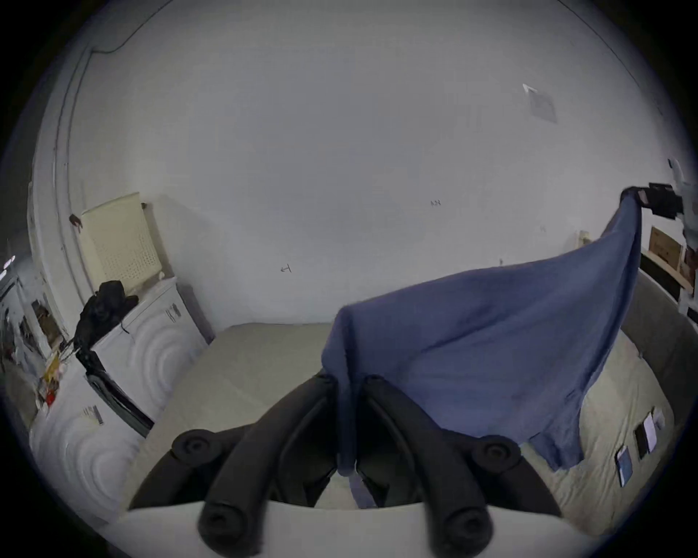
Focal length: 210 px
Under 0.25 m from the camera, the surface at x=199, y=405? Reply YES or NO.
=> NO.
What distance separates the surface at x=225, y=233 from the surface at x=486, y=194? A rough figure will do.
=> 1.11 m.
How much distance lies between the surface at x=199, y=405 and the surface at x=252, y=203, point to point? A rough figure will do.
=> 0.80 m.
